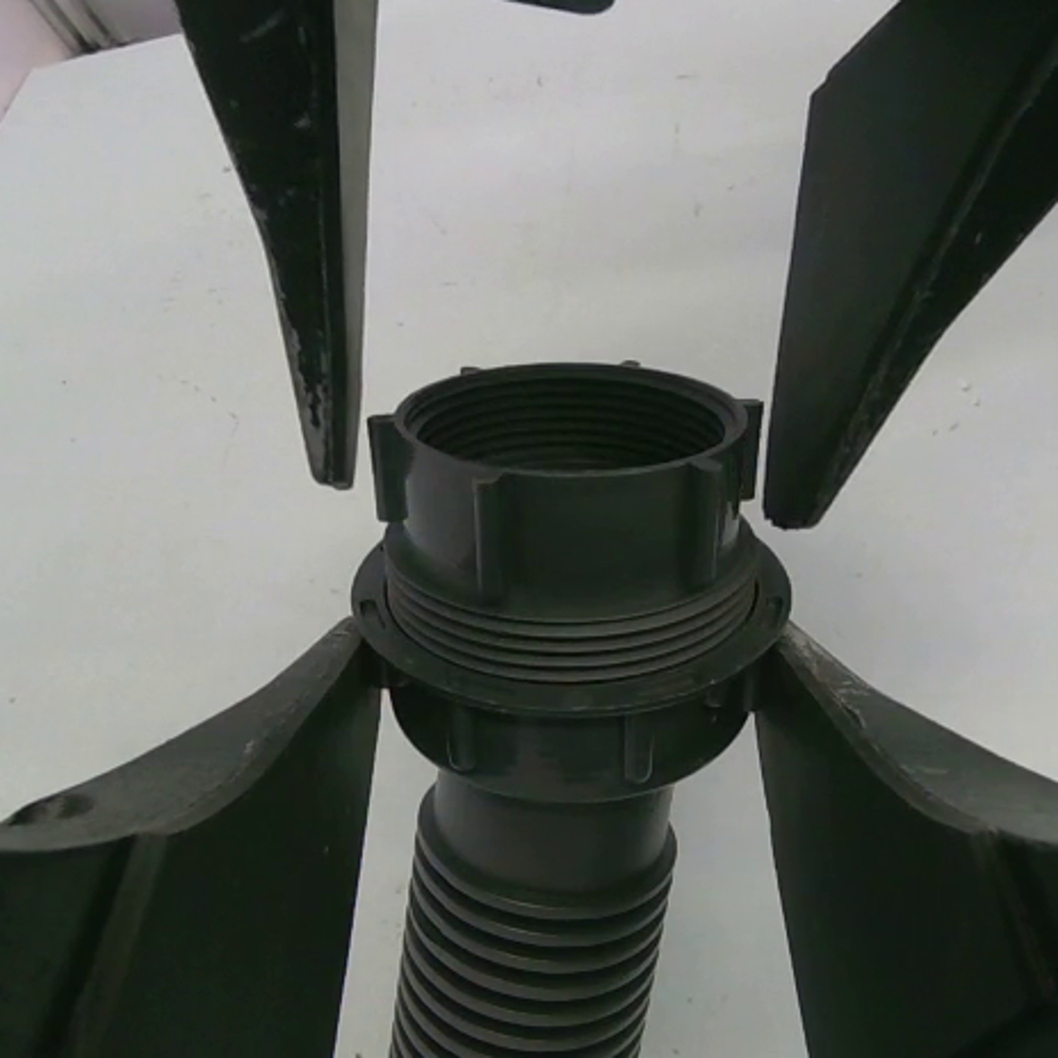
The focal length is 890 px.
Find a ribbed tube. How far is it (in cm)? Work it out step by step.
Location: (509, 977)
Endpoints: (407, 941), (658, 948)
Size in the image = √((658 − 407)² + (948 − 941)²) = 251 px
Physical size ≈ 4.2 cm
Distance = focal length × physical size / size in the image = 890 × 4.2 / 251 = 14.9 cm
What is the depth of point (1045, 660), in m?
0.29
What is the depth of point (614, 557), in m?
0.12
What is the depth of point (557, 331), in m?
0.42
